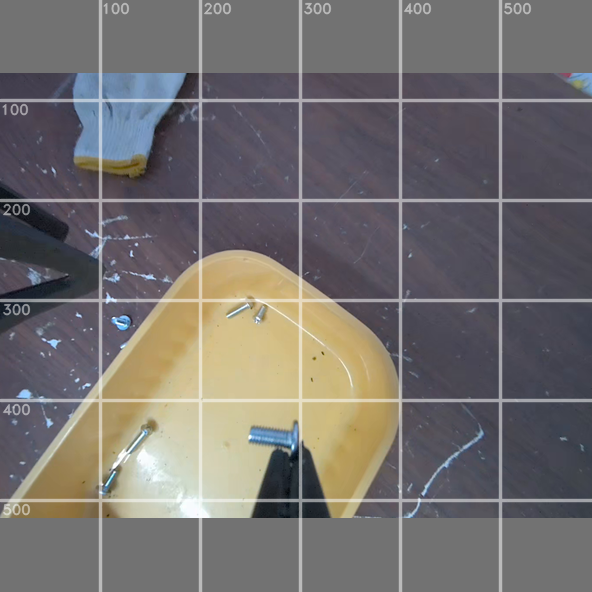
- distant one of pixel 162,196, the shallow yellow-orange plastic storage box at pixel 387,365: Pixel 162,196
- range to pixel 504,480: 23.1 centimetres
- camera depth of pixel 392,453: 23.2 centimetres
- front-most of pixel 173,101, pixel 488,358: Pixel 488,358
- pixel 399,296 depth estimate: 26.1 centimetres
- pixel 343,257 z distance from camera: 26.7 centimetres
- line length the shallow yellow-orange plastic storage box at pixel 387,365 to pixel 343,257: 11.0 centimetres
